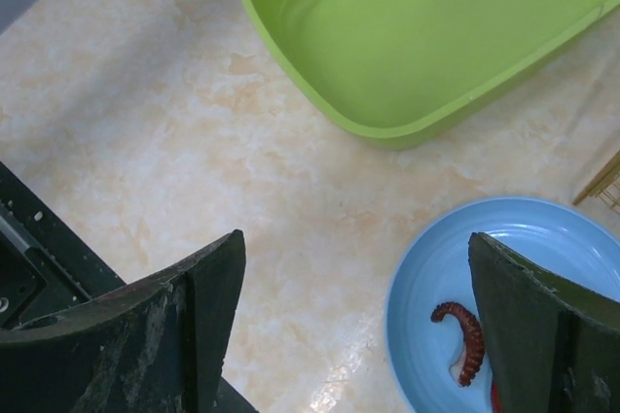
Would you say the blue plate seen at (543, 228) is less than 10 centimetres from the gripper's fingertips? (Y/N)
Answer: N
